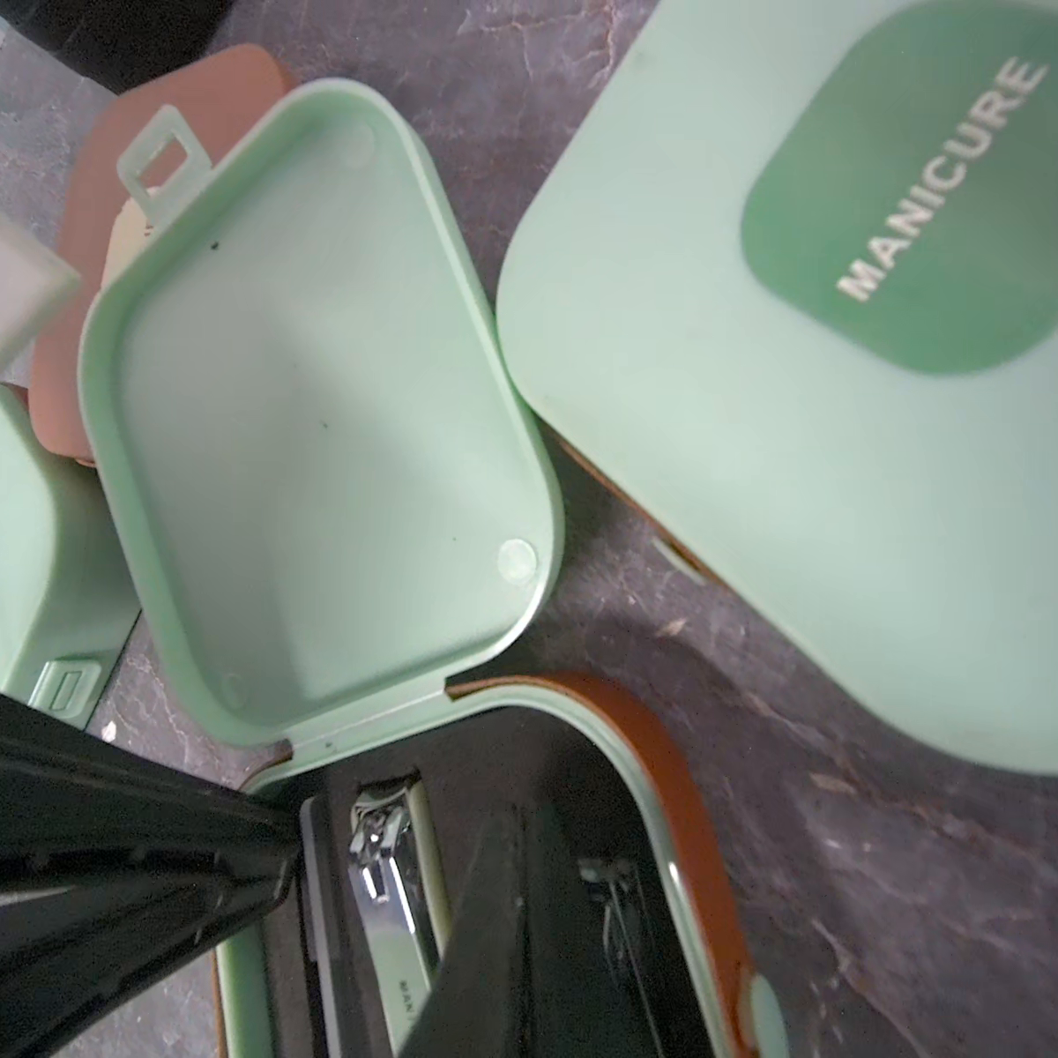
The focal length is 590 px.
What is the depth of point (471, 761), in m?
0.114
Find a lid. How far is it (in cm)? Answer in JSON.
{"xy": [328, 479], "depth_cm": 13.1}
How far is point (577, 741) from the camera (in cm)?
10.5
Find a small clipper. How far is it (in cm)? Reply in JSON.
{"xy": [393, 843], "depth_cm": 11.9}
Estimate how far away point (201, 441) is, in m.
0.147
